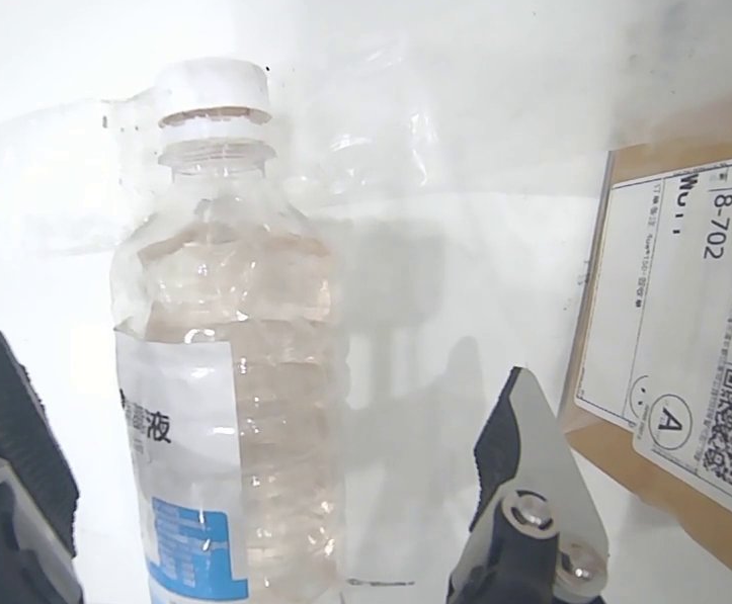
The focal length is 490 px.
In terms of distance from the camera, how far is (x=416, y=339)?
18.2 centimetres

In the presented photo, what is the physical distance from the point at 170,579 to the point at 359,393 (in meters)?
0.091

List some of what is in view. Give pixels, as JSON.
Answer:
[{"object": "crumpled clear plastic bag", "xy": [67, 154]}, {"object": "clear water bottle", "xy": [230, 378]}]

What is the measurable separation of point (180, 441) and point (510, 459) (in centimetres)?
7.5

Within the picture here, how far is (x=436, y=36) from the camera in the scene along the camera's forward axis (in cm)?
16.7

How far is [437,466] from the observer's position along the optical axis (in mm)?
192

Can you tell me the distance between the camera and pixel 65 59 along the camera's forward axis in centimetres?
14.6

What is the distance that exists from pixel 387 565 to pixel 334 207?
144 mm

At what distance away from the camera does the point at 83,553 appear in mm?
172

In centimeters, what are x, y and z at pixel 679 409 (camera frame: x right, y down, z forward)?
(8.5, 3.0, 14.6)

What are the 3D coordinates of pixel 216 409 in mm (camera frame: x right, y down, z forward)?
(-35, 26, 111)

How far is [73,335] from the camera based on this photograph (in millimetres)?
159

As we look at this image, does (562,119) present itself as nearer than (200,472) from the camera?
No

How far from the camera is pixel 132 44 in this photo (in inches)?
5.87

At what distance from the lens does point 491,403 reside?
0.192 meters

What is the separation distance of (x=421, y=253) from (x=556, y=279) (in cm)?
4.9

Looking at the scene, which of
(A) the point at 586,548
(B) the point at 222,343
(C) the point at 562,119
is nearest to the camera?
(A) the point at 586,548

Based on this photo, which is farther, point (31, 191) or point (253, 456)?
point (31, 191)
